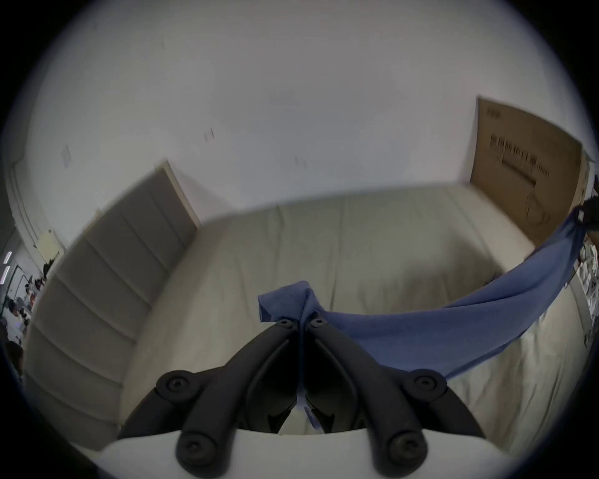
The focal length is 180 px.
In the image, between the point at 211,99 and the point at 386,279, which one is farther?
the point at 211,99

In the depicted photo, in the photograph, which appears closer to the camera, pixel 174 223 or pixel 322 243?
pixel 322 243

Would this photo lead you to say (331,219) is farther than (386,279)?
Yes

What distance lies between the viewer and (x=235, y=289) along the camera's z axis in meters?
0.451

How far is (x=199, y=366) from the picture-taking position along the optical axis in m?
0.291

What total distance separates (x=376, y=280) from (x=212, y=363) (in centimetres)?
41.8

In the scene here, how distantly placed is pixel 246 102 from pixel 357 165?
0.507 metres

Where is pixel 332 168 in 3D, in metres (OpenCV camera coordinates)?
(0.136, -0.298, 0.688)

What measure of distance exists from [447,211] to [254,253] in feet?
2.317

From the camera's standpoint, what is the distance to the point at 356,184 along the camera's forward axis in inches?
28.67

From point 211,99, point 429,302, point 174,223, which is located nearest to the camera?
point 429,302

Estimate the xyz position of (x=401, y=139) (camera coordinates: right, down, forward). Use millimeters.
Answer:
(420, -418, 581)

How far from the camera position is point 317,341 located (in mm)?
77

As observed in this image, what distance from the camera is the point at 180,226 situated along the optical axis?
69.3 centimetres

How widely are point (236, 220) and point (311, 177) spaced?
0.370 m

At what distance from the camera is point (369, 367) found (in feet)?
0.178

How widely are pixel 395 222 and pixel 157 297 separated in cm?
86.8

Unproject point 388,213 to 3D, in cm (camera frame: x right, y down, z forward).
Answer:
(30.8, -9.2, 56.2)

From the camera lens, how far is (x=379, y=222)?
535 millimetres

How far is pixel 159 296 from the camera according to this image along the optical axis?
48.7cm

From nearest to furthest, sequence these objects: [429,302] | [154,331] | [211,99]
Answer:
[429,302], [154,331], [211,99]

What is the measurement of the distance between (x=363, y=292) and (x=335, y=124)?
586mm

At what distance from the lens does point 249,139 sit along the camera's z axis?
0.609 m
